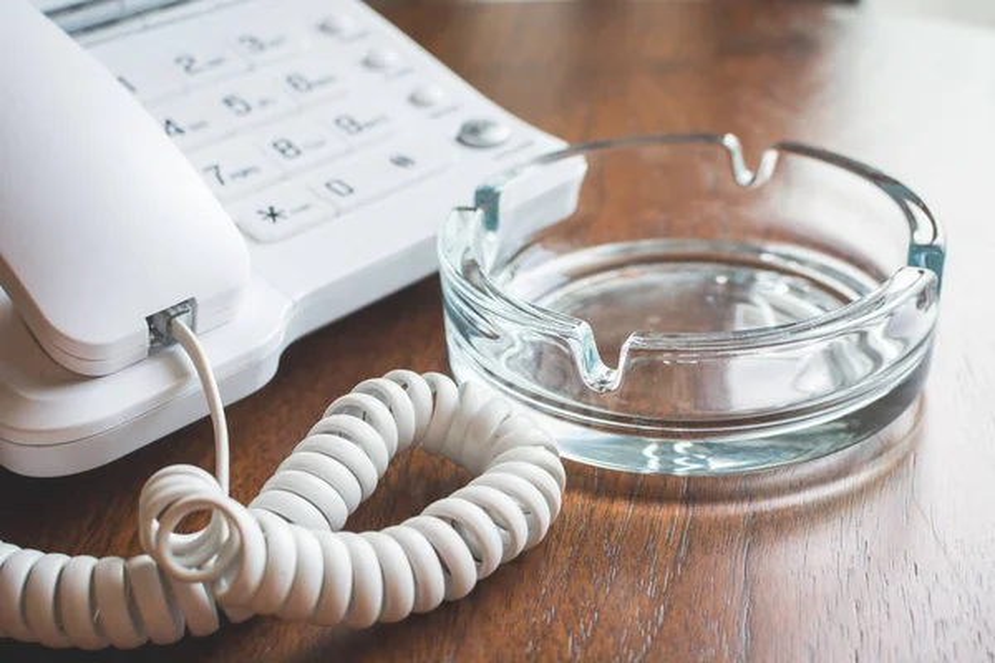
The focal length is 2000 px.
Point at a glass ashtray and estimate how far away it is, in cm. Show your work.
Pixel: (694, 299)
Endpoints: (445, 289), (937, 309)
Apparent size = sqrt((937 - 445)^2 + (309 - 289)^2) = 492 px
Physical size ≈ 11.0 cm
Depth = focal length * physical size / apparent size = 2000 * 11.0 / 492 = 44.7 cm
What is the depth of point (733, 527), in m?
0.383
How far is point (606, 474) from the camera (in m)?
0.397
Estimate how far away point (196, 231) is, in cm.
38.7
